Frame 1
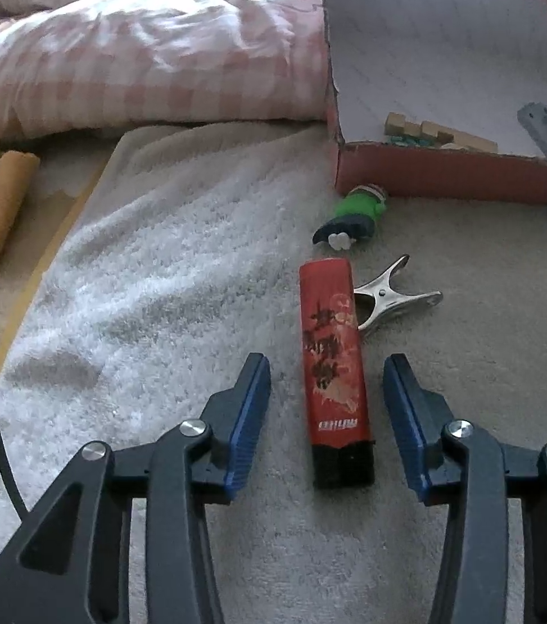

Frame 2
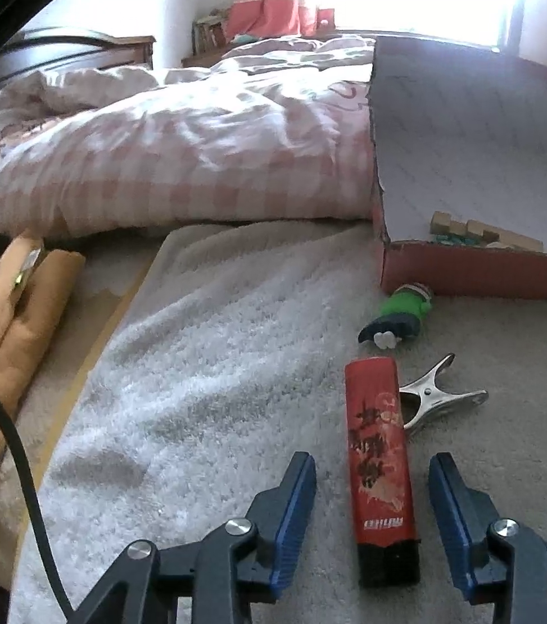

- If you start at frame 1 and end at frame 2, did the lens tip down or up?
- Up.
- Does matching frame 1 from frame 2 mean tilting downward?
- Yes.
